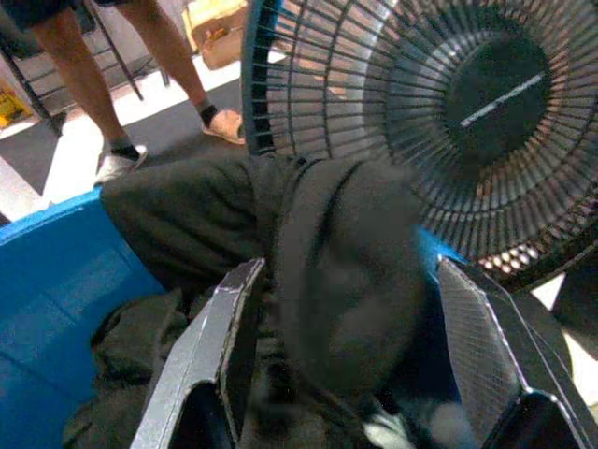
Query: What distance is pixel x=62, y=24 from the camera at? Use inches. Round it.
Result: 38
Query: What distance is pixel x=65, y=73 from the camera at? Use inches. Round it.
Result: 41
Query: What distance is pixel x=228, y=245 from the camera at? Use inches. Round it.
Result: 10
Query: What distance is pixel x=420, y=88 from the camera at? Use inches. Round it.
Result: 11
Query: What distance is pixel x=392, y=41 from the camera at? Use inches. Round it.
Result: 10
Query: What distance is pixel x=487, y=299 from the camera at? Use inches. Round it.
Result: 3
